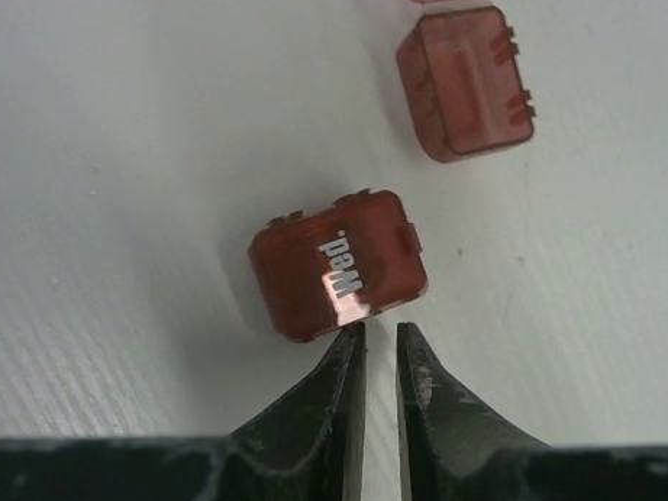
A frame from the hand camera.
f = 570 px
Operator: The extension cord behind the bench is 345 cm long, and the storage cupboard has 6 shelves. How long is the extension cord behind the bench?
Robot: The extension cord is 345 cm long.
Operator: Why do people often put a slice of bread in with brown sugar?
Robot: The bread's moisture helps keep the sugar soft.
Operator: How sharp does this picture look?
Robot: It looks rather soft and a little blurry, with muted lighting.
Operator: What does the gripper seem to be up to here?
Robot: Picking up or handling a small box
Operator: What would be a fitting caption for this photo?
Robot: Gripper reaching for a red pill box
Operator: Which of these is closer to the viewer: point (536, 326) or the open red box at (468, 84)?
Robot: the open red box at (468, 84)
